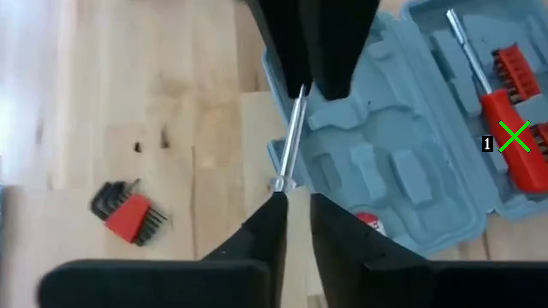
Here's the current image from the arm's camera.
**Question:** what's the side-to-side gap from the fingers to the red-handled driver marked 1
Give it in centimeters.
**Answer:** Right 18.7 cm

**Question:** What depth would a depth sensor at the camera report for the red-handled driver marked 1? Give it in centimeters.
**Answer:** Approx. 22.7 cm

